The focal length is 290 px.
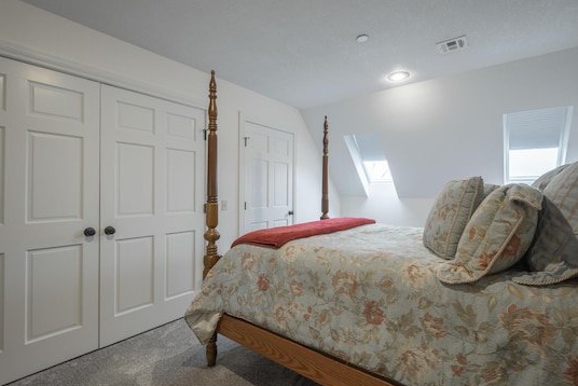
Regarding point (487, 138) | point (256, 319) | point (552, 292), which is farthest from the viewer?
point (487, 138)

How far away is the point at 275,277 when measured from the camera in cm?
164

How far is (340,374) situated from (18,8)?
2.90 m

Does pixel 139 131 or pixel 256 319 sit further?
pixel 139 131

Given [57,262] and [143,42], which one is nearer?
[57,262]

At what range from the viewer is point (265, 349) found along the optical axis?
5.44ft

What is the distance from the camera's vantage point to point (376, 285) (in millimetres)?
1294

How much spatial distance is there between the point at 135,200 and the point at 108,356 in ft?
3.82

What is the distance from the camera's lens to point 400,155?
3946 mm

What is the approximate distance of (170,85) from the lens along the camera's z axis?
2.67 m

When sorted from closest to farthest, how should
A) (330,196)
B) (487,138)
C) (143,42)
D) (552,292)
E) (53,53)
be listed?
(552,292), (53,53), (143,42), (487,138), (330,196)

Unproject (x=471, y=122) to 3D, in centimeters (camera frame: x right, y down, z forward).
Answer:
(206, -80, 328)

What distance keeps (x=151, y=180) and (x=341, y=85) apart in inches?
88.9

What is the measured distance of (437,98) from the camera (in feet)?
10.7

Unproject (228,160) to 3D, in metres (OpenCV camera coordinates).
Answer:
(-0.66, -0.36, 3.15)

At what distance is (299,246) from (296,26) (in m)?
1.61

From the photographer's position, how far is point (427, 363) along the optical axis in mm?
1134

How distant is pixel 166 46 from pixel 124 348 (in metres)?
2.44

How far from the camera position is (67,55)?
2066mm

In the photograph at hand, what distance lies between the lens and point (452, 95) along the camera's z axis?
3174 millimetres

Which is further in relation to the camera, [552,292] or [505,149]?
[505,149]

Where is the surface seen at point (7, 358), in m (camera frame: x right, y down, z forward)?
(-1.75, 1.03, 1.81)

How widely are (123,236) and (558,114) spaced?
4363 mm
